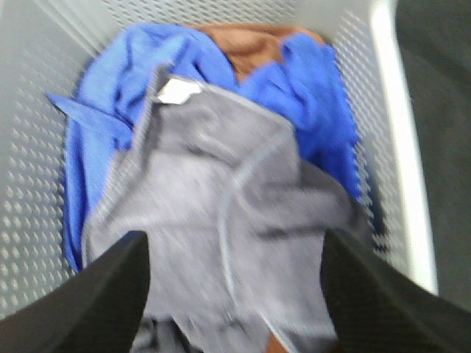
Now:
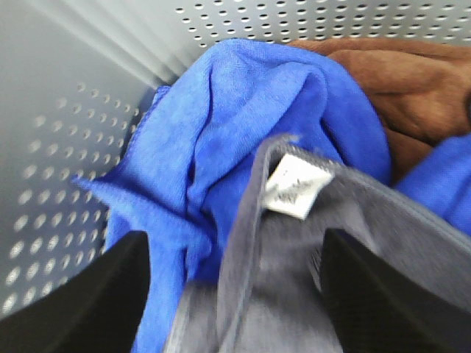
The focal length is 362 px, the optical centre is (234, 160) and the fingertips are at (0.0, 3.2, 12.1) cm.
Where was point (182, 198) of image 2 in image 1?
[112, 107]
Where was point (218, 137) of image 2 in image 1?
[135, 75]
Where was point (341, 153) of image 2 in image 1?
[207, 80]
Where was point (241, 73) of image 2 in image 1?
[147, 41]
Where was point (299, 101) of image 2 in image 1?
[181, 53]
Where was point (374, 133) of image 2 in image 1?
[226, 70]
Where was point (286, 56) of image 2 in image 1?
[174, 31]
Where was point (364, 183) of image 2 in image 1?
[215, 90]
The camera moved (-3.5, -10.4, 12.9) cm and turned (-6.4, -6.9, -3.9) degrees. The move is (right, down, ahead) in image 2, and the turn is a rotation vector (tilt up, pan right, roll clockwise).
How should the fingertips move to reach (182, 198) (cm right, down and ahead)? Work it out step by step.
Match in image 1: (112, 107)
Lens distortion: small
Corrected for the turn = (112, 107) rotated by (6.4, 6.9, 3.9) degrees = (162, 61)
Parallax in y = 61 − 198 = -137 px
Pixels from centre = 61 − 160 = -99 px
Depth = (focal length × move down − pixels from centre × move ahead) / parallax = (362 × (-10.4) − (-99) × 12.9) / (-137) = (-3764.8 − (-1277.1)) / (-137) = -2487.7 / (-137) = 18.2 cm
Right of the camera = (x − centre x) × depth / focal length = (182 − 234) × 18.2 / 362 = -2.6 cm
Down from the camera = (y − centre y) × depth / focal length = (198 − 160) × 18.2 / 362 = 1.9 cm
From the fingertips = (right, down, depth) − fingertips = (-2.6, 1.9, 18.2) − (0.0, 3.2, 12.1) = (-2.6, -1.3, 6.1) cm
Between the fingers? no
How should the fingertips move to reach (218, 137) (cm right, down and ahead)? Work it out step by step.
Match in image 1: (135, 75)
Lens distortion: small
Corrected for the turn = (135, 75) rotated by (6.4, 6.9, 3.9) degrees = (185, 28)
Parallax in y = 28 − 137 = -109 px
Pixels from centre = 28 − 160 = -132 px
Depth = (focal length × move down − pixels from centre × move ahead) / parallax = (362 × (-10.4) − (-132) × 12.9) / (-109) = (-3764.8 − (-1702.8)) / (-109) = -2062 / (-109) = 18.9 cm
Right of the camera = (x − centre x) × depth / focal length = (218 − 234) × 18.9 / 362 = -0.8 cm
Down from the camera = (y − centre y) × depth / focal length = (137 − 160) × 18.9 / 362 = -1.2 cm
From the fingertips = (right, down, depth) − fingertips = (-0.8, -1.2, 18.9) − (0.0, 3.2, 12.1) = (-0.8, -4.4, 6.8) cm
Between the fingers? no
